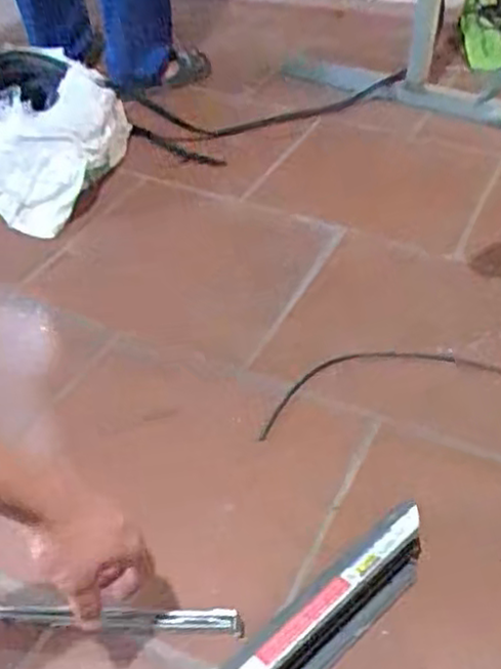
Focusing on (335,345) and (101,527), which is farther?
(335,345)

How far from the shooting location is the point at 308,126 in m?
1.586

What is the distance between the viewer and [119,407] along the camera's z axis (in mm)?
1027

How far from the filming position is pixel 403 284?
1.129 metres

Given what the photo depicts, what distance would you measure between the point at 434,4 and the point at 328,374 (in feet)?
3.257

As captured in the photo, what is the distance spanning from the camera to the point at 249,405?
1031mm

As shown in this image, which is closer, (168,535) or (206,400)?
(168,535)

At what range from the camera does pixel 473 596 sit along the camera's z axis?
771mm

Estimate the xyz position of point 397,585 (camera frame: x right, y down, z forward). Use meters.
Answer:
(0.155, 0.267, 0.768)

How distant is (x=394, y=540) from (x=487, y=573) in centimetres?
12.8

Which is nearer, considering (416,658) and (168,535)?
(416,658)

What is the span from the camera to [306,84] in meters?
1.971

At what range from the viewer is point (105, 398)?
1026 millimetres

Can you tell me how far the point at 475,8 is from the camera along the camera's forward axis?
2202mm

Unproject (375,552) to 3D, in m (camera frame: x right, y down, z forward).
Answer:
(0.127, 0.222, 0.740)

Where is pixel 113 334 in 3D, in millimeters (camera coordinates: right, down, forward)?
(-186, 2, 1030)

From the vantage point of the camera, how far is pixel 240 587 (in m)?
0.830

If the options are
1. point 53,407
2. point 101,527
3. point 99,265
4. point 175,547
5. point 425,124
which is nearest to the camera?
point 101,527

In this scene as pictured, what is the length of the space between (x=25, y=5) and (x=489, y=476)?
5.614 feet

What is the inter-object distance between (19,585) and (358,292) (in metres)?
0.620

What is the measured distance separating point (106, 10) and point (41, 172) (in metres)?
0.593

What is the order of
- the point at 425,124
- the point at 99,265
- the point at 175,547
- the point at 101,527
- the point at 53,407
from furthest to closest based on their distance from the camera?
the point at 425,124, the point at 99,265, the point at 53,407, the point at 175,547, the point at 101,527

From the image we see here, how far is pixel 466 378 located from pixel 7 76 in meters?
1.103
